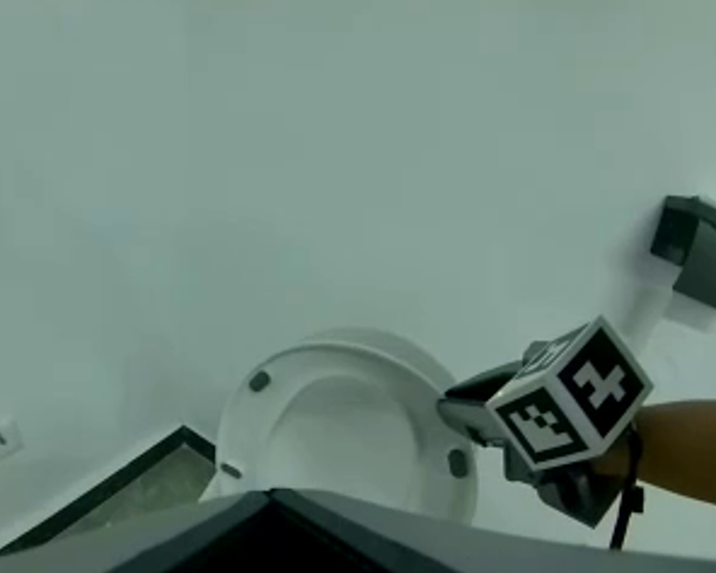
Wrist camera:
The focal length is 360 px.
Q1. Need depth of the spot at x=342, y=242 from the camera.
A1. About 762 millimetres.

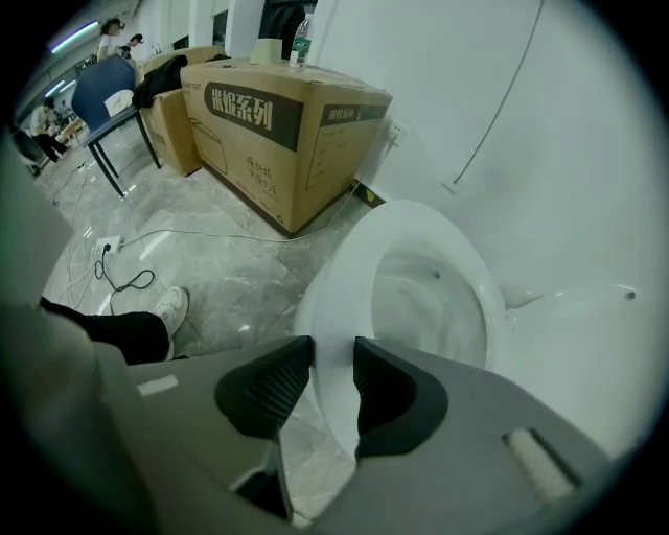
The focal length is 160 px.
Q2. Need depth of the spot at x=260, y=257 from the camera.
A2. About 595 millimetres.

